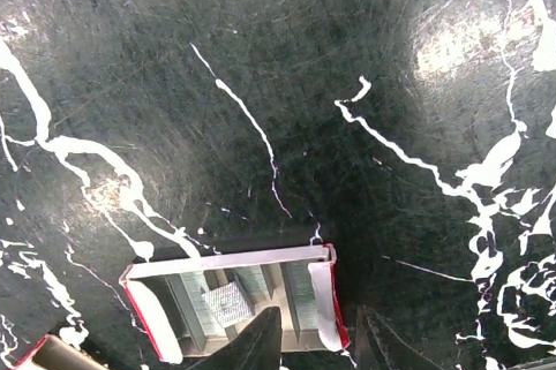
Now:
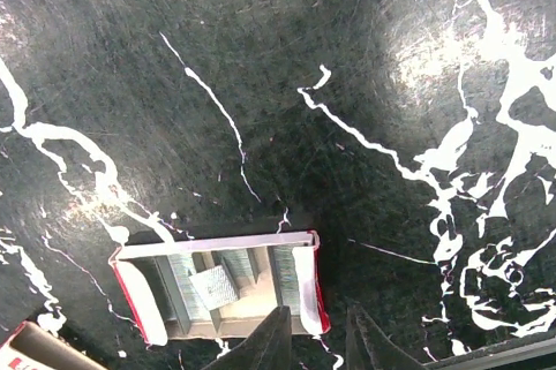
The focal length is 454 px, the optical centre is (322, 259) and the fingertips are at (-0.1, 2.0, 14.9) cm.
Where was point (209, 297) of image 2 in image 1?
[223, 314]
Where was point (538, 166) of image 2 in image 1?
out of view
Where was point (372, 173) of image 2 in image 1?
[410, 189]
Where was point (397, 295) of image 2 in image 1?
[431, 313]
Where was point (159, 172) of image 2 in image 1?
[186, 186]
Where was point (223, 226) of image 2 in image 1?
[252, 242]
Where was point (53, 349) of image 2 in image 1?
[75, 362]
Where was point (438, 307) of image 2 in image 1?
[474, 325]
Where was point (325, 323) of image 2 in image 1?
[345, 337]
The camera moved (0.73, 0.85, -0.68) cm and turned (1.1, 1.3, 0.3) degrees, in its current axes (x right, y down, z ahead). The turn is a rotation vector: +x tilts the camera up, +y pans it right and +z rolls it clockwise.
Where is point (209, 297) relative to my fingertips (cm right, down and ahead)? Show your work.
Match in image 1: (223, 314)
Lens distortion: small
Corrected for the turn = (223, 314) rotated by (-1.1, -1.3, -0.3) degrees = (212, 324)
Disparity in y = 324 - 297 = 27 px
Pixels from centre = 324 - 259 = 65 px
Depth = (focal length · move down - pixels from centre · move ahead) / disparity = (454 · 0.85 - 65 · (-0.68)) / 27 = (385.9 - (-44.2)) / 27 = 430.1 / 27 = 15.9 cm
Right of the camera = (x - centre x) · depth / focal length = (209 - 322) · 15.9 / 454 = -4.0 cm
Down from the camera = (y - centre y) · depth / focal length = (297 - 259) · 15.9 / 454 = 1.3 cm
Offset = (right, down, depth) - fingertips = (-4.0, 1.3, 15.9) - (-0.1, 2.0, 14.9) = (-3.9, -0.7, 1.0) cm
Between the fingers? maybe
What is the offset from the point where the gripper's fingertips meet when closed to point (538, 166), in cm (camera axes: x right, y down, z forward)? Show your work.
Match in image 1: out of view, so can't triangulate
Depth ≈ 13.9 cm
Right of the camera = (x - centre x) · depth / focal length = (538 - 322) · 13.9 / 454 = 6.6 cm
Down from the camera = (y - centre y) · depth / focal length = (166 - 259) · 13.9 / 454 = -2.8 cm
Offset = (right, down, depth) - fingertips = (6.6, -2.8, 13.9) - (-0.1, 2.0, 14.9) = (6.7, -4.8, -1.0) cm
Between the fingers? no
